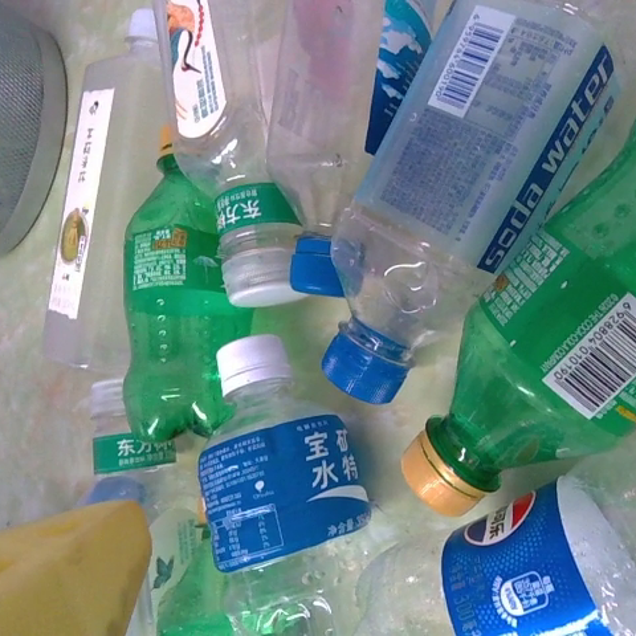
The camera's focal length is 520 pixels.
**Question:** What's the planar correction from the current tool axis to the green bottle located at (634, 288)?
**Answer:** 2.3 inches to the right, 1.0 inches up

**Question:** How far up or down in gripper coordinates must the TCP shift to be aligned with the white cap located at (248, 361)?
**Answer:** 1.4 inches down

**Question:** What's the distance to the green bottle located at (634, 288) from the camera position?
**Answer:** 5.0 inches

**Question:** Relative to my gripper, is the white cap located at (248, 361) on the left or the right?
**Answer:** Left

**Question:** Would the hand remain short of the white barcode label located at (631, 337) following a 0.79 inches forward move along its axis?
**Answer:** Yes

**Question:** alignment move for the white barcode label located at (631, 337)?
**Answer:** 2.2 inches to the right, 0.6 inches up

